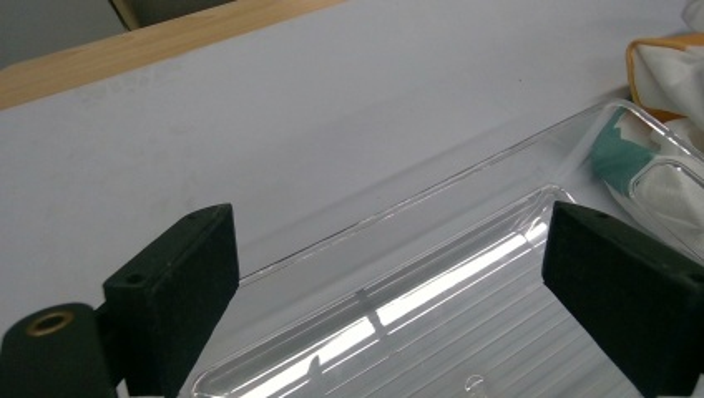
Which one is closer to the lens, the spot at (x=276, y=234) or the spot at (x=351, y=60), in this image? The spot at (x=276, y=234).
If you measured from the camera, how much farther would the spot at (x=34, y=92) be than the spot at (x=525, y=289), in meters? About 0.119 m.
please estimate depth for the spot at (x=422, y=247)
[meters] About 0.222 m.
